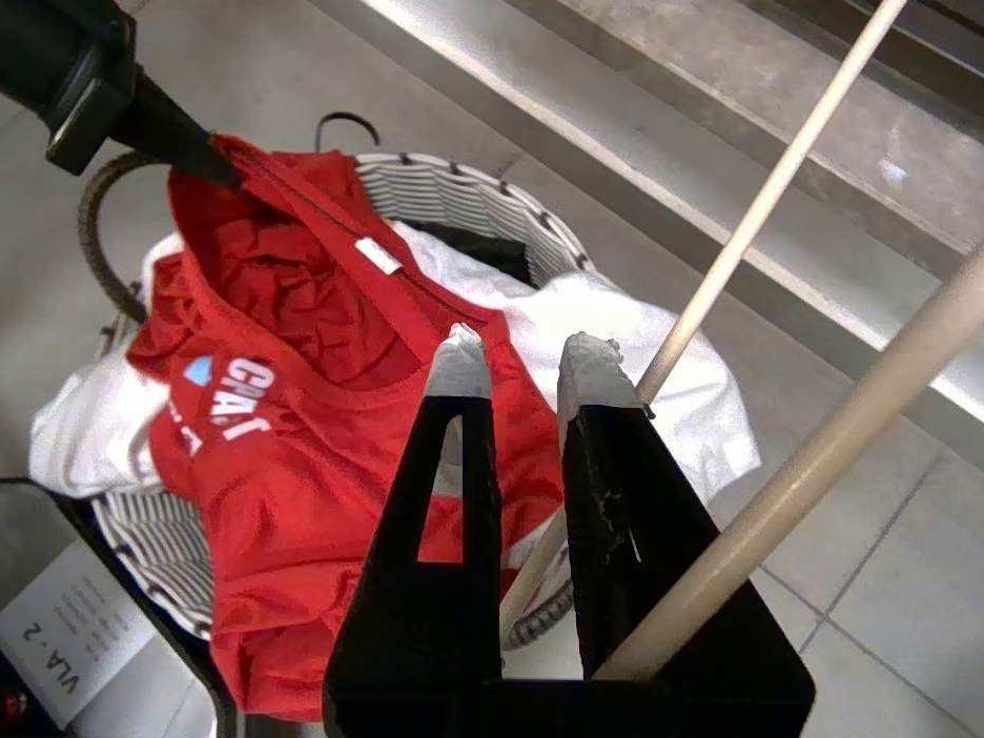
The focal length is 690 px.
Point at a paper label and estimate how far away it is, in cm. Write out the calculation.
Position in the image: (73, 629)
Opposite edges: (23, 678), (119, 586)
Size in pixels = sqrt((119 - 23)**2 + (678 - 586)**2) = 133 px
Actual size ~ 9.6 cm
Distance = focal length * actual size / size in pixels = 690 * 9.6 / 133 = 49.8 cm
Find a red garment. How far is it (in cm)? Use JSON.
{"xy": [288, 337], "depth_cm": 41.5}
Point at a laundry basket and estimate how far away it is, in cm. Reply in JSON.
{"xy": [424, 187], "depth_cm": 51.5}
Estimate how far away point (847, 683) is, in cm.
67.2
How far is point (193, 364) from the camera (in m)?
0.418
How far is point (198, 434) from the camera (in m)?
0.403
